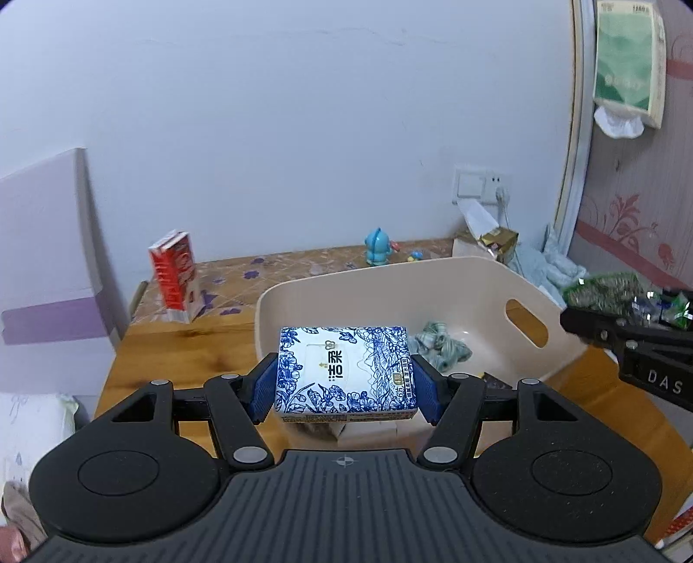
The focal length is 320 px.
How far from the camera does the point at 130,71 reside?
359 mm

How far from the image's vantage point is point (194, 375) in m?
0.362

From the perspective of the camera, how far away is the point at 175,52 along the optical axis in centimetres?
37.3

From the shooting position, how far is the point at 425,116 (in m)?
0.559

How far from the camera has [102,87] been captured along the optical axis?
1.157 ft

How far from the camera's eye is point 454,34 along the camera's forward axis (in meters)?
0.474

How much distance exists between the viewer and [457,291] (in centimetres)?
39.8

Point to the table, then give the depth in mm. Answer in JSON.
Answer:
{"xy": [182, 351], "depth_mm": 396}

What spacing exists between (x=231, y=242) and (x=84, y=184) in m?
0.321

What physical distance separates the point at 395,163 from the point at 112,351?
0.700 meters

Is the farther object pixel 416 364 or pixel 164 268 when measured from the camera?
pixel 164 268

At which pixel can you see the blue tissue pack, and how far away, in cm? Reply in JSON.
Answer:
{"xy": [344, 373], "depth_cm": 12.9}

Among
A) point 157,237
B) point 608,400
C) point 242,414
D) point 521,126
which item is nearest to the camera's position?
point 242,414

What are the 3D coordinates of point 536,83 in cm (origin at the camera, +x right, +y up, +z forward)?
(45.8, 48.1, 56.0)

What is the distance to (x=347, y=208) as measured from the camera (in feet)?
2.031

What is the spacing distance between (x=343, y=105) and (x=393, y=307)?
1.229ft

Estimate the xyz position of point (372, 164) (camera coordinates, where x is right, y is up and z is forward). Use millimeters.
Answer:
(52, 229, 586)

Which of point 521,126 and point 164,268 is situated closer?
point 164,268

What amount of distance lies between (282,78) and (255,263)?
348mm

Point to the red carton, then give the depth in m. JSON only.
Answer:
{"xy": [176, 271], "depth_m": 0.402}

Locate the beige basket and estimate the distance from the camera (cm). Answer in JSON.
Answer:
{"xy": [498, 282], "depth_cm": 37.2}
